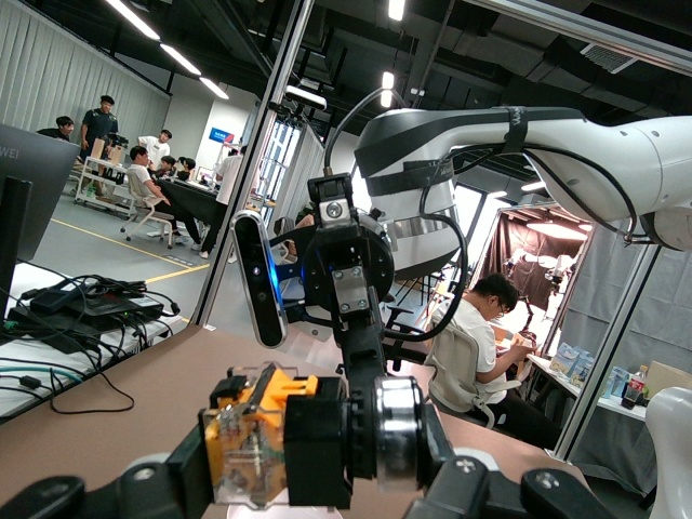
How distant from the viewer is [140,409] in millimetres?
799

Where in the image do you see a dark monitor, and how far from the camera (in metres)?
(22, 205), 0.829 metres

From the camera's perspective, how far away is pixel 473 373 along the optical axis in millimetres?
2355

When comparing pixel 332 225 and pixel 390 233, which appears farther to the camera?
pixel 390 233

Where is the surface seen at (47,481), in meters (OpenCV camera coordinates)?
(-0.071, 0.051, 0.097)

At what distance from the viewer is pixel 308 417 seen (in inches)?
4.79

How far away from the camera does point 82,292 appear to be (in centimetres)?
105.5

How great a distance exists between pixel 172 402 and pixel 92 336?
265 mm

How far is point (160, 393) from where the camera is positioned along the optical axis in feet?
2.876

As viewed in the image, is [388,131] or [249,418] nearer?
[249,418]

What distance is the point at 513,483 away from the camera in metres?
0.102

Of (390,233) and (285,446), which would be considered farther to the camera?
(390,233)

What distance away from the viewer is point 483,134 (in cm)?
43.5

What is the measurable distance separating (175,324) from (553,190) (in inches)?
44.96

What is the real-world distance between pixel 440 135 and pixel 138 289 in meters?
1.154

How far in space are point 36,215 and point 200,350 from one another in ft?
1.671

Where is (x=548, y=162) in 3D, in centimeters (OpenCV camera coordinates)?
(22.0, -11.2, 46.1)

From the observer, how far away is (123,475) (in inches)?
4.30
